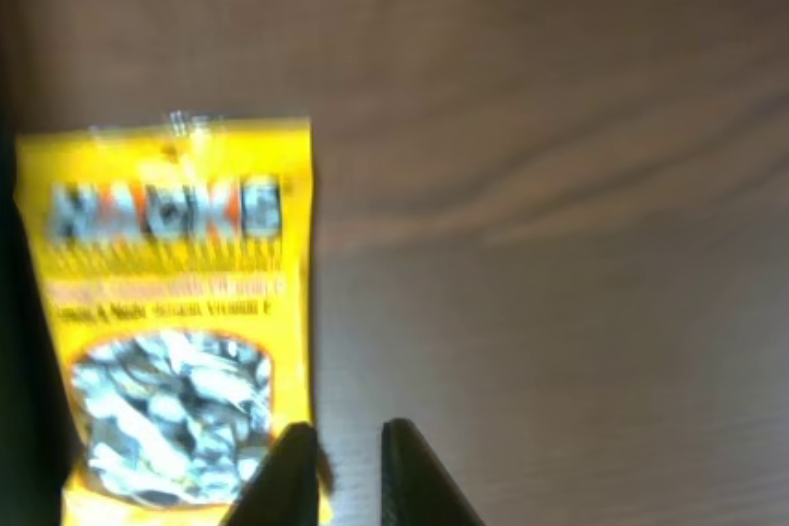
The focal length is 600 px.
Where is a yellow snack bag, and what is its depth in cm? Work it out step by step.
Location: (164, 209)
Edge pixels: (50, 330), (306, 326)
Size in the image = √((306 - 50)² + (330 - 326)²) = 256 px
True size ≈ 9.7 cm
Distance = focal length × true size / size in the image = 600 × 9.7 / 256 = 22.7 cm
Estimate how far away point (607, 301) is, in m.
0.25
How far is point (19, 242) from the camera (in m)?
0.24
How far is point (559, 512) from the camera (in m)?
0.27
